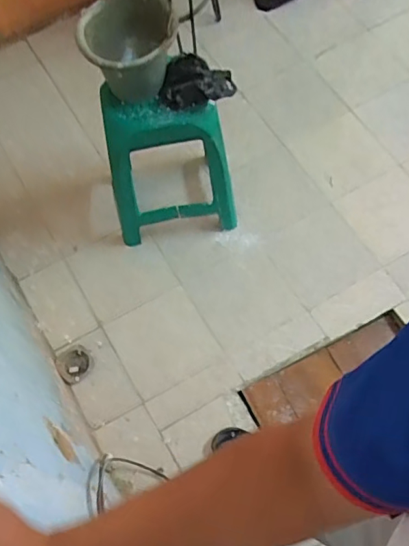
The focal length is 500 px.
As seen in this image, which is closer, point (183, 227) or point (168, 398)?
point (168, 398)

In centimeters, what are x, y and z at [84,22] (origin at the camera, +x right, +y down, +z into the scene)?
(-33.1, -67.7, 150.0)

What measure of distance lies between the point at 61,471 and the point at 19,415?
16.2cm

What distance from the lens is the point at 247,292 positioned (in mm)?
1683

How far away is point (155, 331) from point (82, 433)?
1.370 ft

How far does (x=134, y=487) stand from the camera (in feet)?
4.46

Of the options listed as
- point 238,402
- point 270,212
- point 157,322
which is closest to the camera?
point 238,402

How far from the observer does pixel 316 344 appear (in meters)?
1.60

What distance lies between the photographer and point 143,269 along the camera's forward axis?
1789 mm

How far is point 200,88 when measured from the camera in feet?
4.80

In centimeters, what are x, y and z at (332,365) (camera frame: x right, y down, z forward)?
(41.2, 29.9, 156.6)

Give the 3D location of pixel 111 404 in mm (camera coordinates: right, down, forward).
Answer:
(-293, 416, 1526)

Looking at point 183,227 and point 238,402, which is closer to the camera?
point 238,402

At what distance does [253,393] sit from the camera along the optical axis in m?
1.52

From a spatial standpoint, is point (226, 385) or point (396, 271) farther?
point (396, 271)

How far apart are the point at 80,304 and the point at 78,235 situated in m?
0.38

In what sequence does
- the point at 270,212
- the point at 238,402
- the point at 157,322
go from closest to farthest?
1. the point at 238,402
2. the point at 157,322
3. the point at 270,212

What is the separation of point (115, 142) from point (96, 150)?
512mm

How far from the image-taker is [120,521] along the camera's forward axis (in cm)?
37.1

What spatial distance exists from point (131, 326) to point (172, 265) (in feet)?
0.90

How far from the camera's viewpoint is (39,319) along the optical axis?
5.534 ft

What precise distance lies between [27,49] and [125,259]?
1349 millimetres

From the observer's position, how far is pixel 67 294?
1741mm
